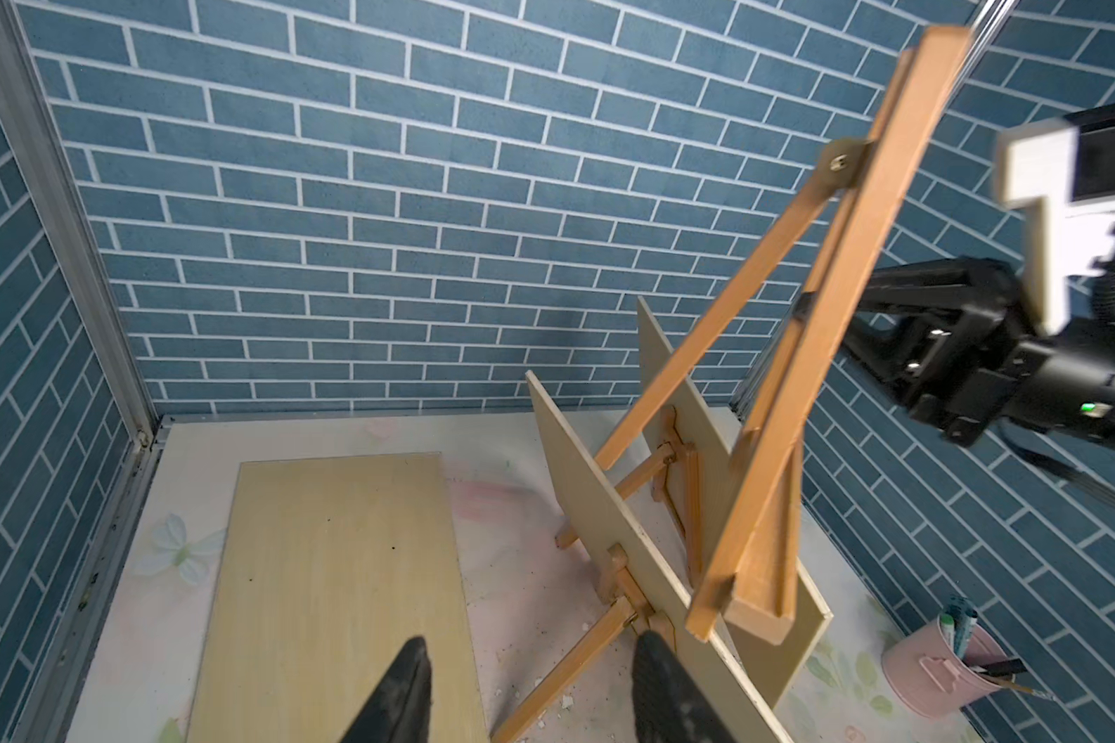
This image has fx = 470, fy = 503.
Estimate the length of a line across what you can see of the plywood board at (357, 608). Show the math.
Real size ≈ 30.2 cm
Edge pixels: (212, 610), (465, 607)
Apparent size = √((465 - 212)² + (610 - 607)²) = 253 px
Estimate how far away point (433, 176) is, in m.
0.651
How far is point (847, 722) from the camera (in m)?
0.653
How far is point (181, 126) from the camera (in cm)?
54.1
